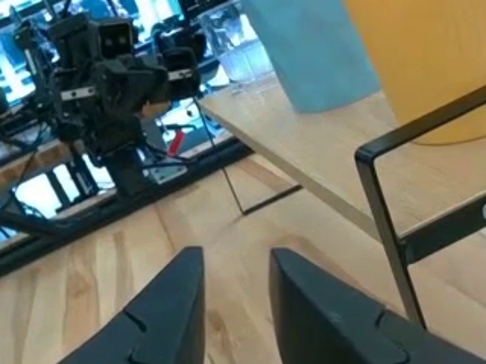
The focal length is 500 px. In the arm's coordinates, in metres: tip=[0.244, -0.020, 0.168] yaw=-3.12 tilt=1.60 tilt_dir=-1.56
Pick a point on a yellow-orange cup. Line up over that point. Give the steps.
Yellow-orange cup: at (430, 18)
Going straight down, the gripper lands: below the image
Offset right in the image ≈ 0.091 m
Offset up in the image ≈ 0.102 m
Image right, in the arm's axes = (cos(yaw), sin(yaw)) = (cos(-3.12), sin(-3.12)) = (-1.000, -0.022)
Image up, in the arm's axes = (-sin(yaw), cos(yaw)) = (0.022, -1.000)
Move = offset right × image right + offset up × image up = 0.091 × (-1.000, -0.022) + 0.102 × (0.022, -1.000) = (-0.089, -0.104) m
New position = tip + move = (0.244, -0.020) + (-0.089, -0.104) = (0.155, -0.124) m
Length of the move = √((-0.089)² + (-0.104)²) = 0.137 m
Lined up already (within 0.02 m)? 0.137 ≥ 0.02, so no
